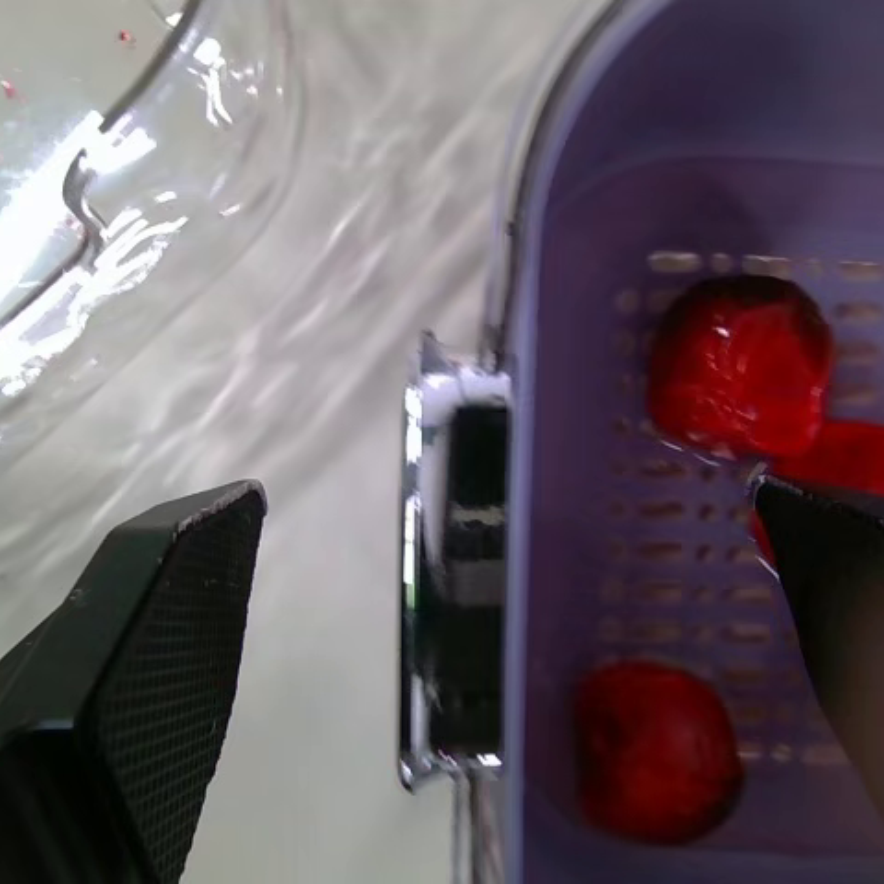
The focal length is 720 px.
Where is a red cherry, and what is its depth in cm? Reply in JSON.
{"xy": [743, 358], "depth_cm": 11.2}
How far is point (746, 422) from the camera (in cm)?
11.6
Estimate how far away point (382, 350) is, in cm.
14.4
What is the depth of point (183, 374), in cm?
14.4
